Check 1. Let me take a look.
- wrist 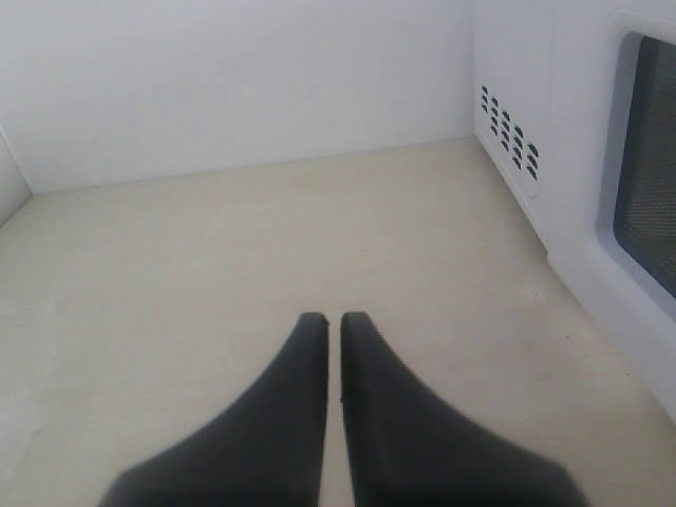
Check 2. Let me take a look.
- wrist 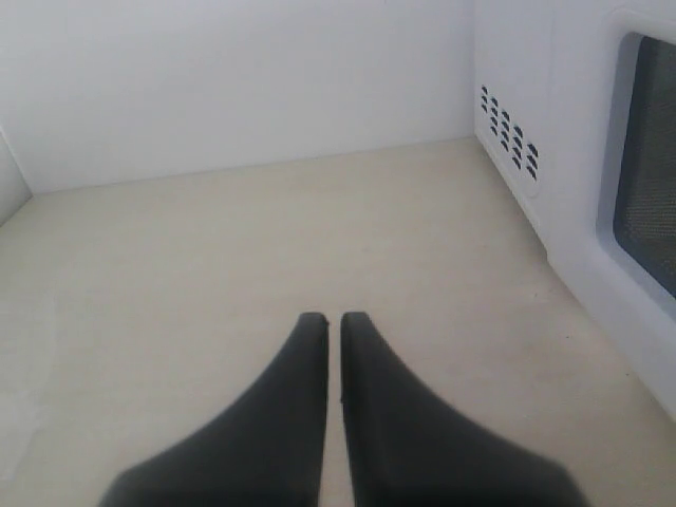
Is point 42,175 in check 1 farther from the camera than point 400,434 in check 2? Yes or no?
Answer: yes
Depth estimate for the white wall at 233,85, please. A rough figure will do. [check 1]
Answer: 598 millimetres
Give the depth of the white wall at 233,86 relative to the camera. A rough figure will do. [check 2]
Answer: 599 millimetres
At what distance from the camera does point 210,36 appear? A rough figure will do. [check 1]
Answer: 568 millimetres
